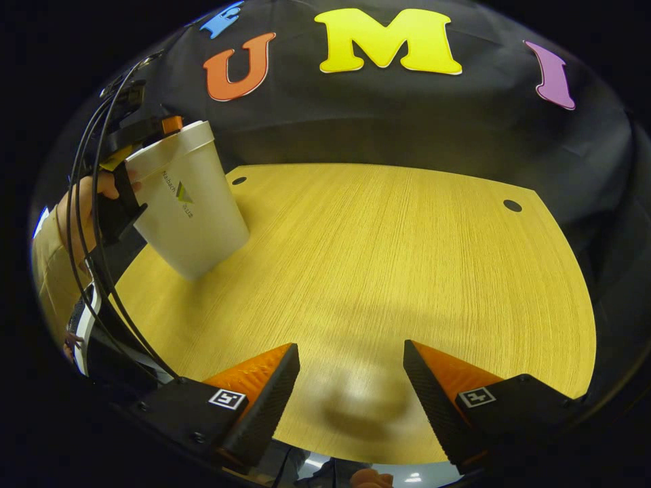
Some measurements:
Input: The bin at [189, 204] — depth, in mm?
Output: About 288 mm.
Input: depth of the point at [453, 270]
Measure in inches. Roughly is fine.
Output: About 11 in.
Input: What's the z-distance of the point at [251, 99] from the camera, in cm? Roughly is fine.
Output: About 49 cm.
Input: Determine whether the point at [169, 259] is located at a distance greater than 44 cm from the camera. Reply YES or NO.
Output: NO.
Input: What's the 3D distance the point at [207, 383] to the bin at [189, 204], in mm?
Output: About 299 mm.
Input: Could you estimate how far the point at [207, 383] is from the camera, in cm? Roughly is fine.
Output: About 8 cm.
